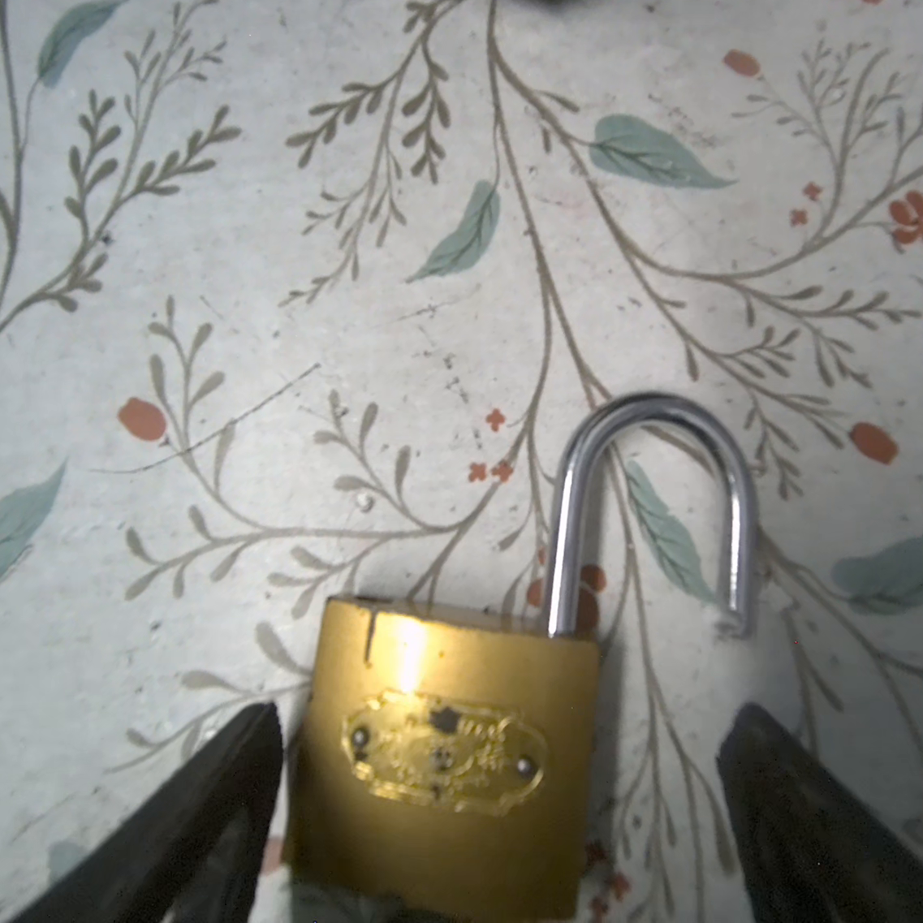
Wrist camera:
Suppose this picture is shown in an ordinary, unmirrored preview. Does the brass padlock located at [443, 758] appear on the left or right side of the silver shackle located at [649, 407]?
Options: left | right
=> left
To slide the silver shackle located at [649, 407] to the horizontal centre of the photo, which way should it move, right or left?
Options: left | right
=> left
